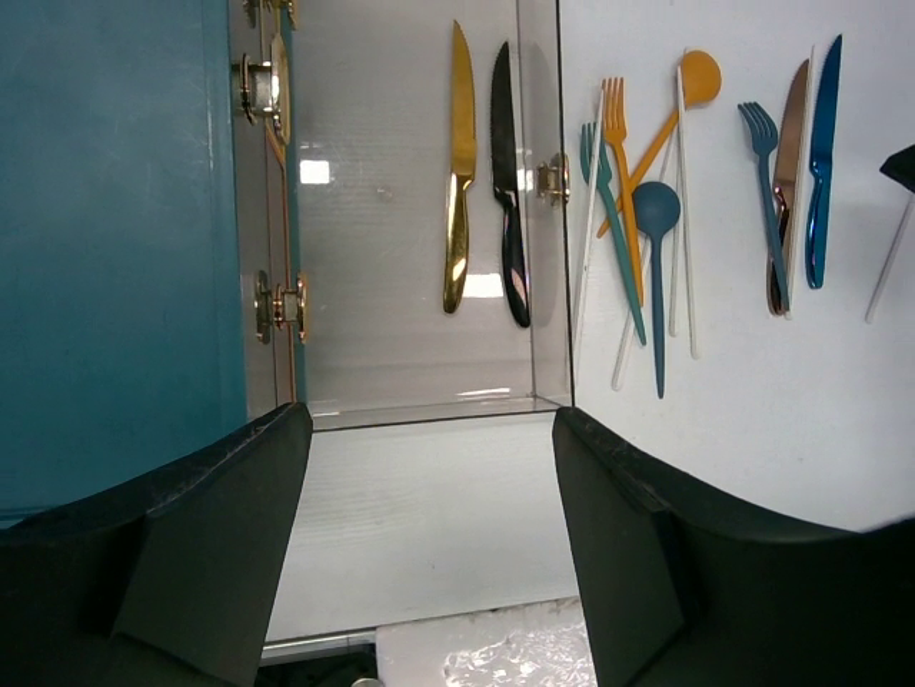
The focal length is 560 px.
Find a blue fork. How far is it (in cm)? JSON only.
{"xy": [605, 175], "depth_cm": 44.2}
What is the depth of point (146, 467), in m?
0.181
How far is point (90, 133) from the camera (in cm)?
17.3
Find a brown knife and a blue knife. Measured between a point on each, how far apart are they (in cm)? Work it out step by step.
Brown knife: at (795, 108), depth ~ 46.7 cm
Blue knife: at (827, 99), depth ~ 47.2 cm
Offset across the image ~ 3.1 cm
Depth offset = 47.2 - 46.7 = 0.5 cm
Total distance = sqrt(offset across the image**2 + depth offset**2) = sqrt(3.1**2 + 0.5**2) = 3.1 cm
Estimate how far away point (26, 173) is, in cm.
17.1
